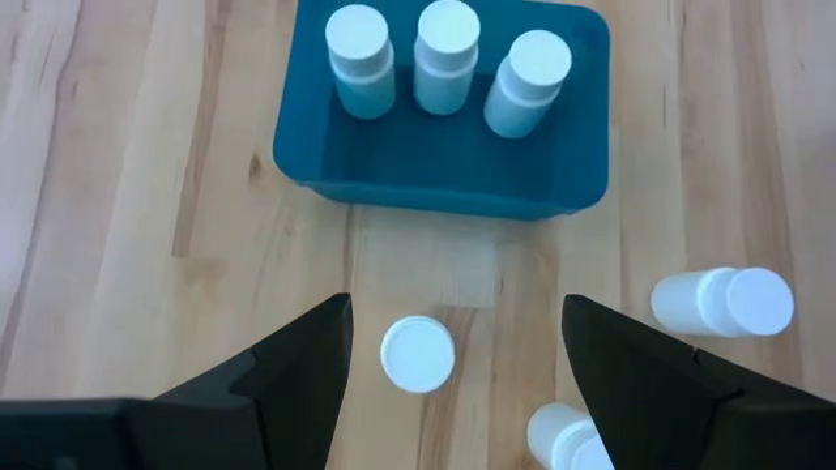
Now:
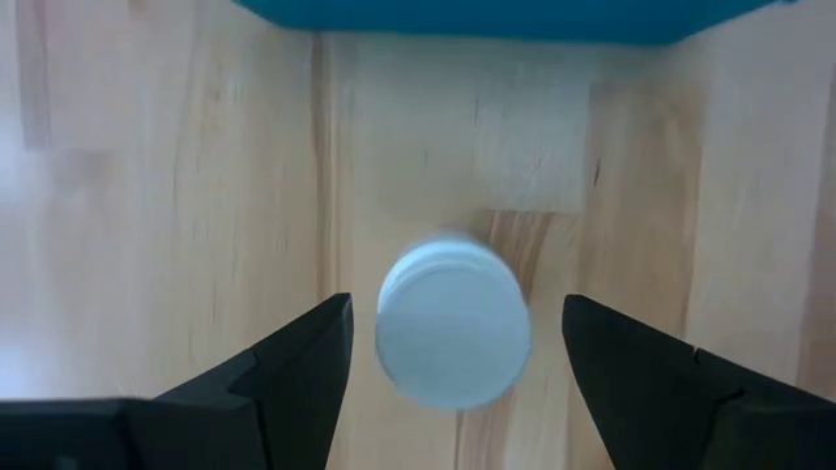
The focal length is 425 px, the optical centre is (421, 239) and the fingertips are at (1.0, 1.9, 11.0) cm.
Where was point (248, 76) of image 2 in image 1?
[310, 223]
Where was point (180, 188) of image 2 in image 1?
[262, 284]
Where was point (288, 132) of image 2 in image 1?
[328, 255]
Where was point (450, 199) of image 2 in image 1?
[419, 298]
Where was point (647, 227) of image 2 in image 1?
[531, 317]
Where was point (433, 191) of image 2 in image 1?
[410, 293]
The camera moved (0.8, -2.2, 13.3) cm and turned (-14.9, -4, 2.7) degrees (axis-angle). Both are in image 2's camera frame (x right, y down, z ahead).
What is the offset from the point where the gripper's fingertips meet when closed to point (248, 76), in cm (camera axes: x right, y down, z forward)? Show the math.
Match in image 1: (310, 223)
Lens distortion: small
Without the rotation = (310, 223) rotated by (14.9, 4, -2.7) degrees = (334, 115)
Disparity in x = 334 - 248 = 86 px
Pixels from centre = 334 - 421 = -87 px
Depth = (focal length * move right - pixels from centre * move ahead) / disparity = (425 * 0.8 - (-87) * 13.3) / 86 = (340 - (-1157.1)) / 86 = 1497.1 / 86 = 17.4 cm
Right of the camera = (x - centre x) * depth / focal length = (248 - 421) * 17.4 / 425 = -7.1 cm
Down from the camera = (y - centre y) * depth / focal length = (76 - 239) * 17.4 / 425 = -6.7 cm
Offset = (right, down, depth) - fingertips = (-7.1, -6.7, 17.4) - (1.0, 1.9, 11.0) = (-8.1, -8.6, 6.4) cm
Is that point where the fingertips would close? no
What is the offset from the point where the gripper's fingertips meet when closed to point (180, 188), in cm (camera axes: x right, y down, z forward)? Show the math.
Match in image 1: (262, 284)
Lens distortion: small
Without the rotation = (262, 284) rotated by (14.9, 4, -2.7) degrees = (294, 180)
Disparity in x = 294 - 180 = 114 px
Pixels from centre = 294 - 421 = -127 px
Depth = (focal length * move right - pixels from centre * move ahead) / disparity = (425 * 0.8 - (-127) * 13.3) / 114 = (340 - (-1689.1)) / 114 = 2029.1 / 114 = 17.8 cm
Right of the camera = (x - centre x) * depth / focal length = (180 - 421) * 17.8 / 425 = -10.1 cm
Down from the camera = (y - centre y) * depth / focal length = (188 - 239) * 17.8 / 425 = -2.1 cm
Offset = (right, down, depth) - fingertips = (-10.1, -2.1, 17.8) - (1.0, 1.9, 11.0) = (-11.1, -4.0, 6.8) cm
Is that point where the fingertips would close? no
